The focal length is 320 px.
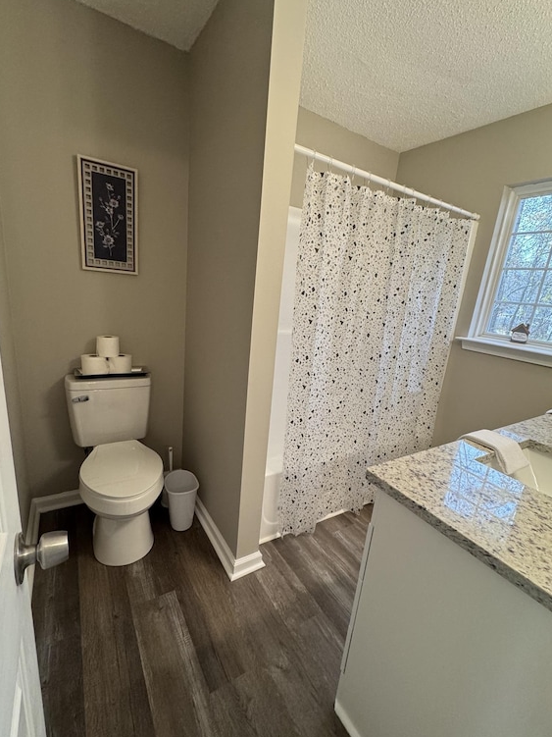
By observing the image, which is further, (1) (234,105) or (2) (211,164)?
(2) (211,164)

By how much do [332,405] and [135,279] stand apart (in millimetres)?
1336

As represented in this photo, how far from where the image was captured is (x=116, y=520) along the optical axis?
58.8 inches

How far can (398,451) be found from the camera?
2.23 metres

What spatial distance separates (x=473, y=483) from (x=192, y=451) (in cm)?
161

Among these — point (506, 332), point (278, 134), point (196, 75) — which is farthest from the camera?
point (506, 332)

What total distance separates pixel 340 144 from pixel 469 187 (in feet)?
3.02

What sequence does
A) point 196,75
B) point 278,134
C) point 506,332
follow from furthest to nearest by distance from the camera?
point 506,332 → point 196,75 → point 278,134

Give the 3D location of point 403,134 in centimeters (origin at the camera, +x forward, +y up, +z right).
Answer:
(228, 163, 90)

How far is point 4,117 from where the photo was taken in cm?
148

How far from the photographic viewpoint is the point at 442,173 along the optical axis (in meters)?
2.26

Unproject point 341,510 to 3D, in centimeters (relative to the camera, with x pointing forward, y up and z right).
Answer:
(208, -94, 44)

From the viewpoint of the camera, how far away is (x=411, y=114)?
2.03 meters

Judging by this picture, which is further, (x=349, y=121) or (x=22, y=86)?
(x=349, y=121)

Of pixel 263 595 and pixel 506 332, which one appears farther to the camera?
pixel 506 332

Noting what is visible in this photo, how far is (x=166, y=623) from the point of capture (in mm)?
1311

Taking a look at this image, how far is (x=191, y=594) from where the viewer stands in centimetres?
144

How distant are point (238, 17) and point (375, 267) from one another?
45.4 inches

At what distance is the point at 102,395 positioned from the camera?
174cm

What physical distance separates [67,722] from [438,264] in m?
2.60

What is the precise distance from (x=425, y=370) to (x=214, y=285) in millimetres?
1510

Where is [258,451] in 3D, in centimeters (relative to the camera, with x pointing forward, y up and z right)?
(145, -38, -8)

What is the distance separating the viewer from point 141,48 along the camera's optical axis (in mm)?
1696
